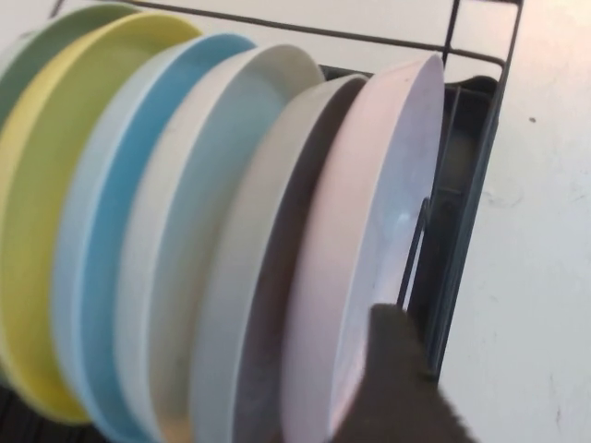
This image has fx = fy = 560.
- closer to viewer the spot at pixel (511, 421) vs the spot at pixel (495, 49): The spot at pixel (511, 421).
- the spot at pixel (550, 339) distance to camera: 334 mm.
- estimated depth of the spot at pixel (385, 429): 67 mm.
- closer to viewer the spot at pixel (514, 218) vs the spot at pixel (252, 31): The spot at pixel (514, 218).
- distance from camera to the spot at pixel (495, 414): 332 mm.
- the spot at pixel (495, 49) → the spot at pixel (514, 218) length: 122 mm.
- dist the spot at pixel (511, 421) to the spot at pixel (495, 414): 9 mm.
